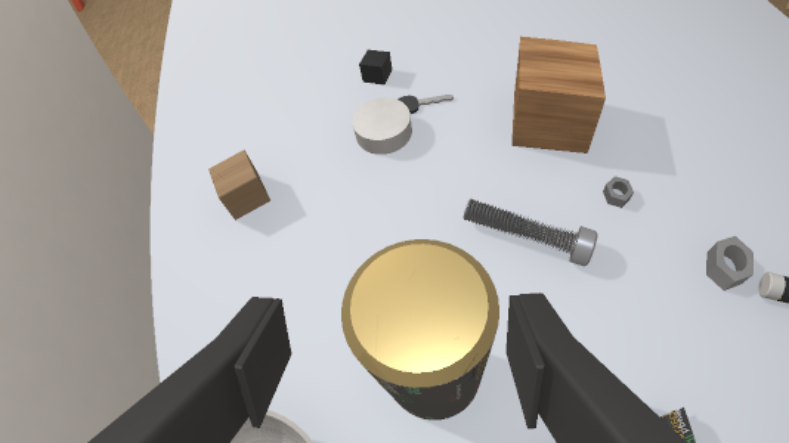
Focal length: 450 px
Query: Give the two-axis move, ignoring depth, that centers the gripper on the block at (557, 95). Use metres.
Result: Right 0.101 meters, then up 0.061 meters
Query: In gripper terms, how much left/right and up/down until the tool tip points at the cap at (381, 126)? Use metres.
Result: Left 0.023 meters, then up 0.033 meters
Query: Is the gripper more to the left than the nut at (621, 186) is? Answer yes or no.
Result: Yes
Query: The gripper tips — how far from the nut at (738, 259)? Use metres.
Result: Roughly 0.274 meters
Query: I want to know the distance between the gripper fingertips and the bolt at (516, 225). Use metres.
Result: Roughly 0.175 meters
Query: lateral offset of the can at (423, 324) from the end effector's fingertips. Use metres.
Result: Right 0.008 meters
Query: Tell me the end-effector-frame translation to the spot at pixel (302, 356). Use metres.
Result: Left 0.068 meters, then down 0.096 meters, then forward 0.115 meters
